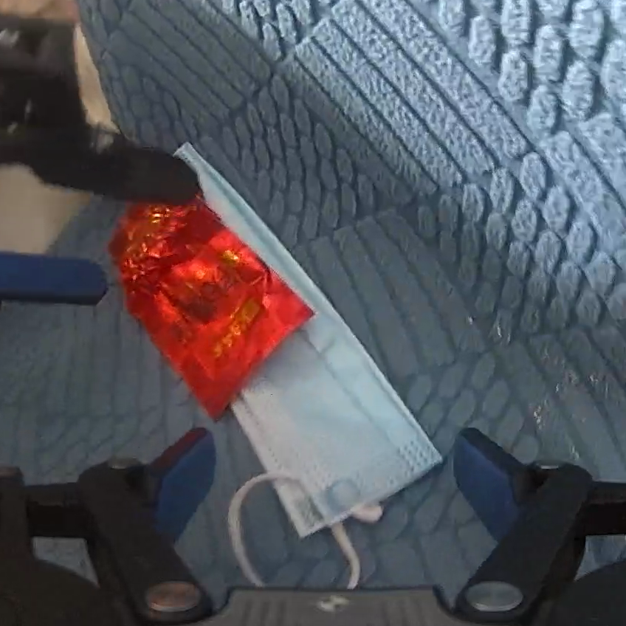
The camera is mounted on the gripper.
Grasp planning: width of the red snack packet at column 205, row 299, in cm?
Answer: I'd say 5.0 centimeters.
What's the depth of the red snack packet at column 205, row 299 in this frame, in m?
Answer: Roughly 0.197 meters.
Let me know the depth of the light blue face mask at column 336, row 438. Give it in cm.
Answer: 18.0 centimeters or so.
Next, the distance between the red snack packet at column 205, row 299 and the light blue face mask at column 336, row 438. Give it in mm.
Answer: The distance is about 69 millimeters.
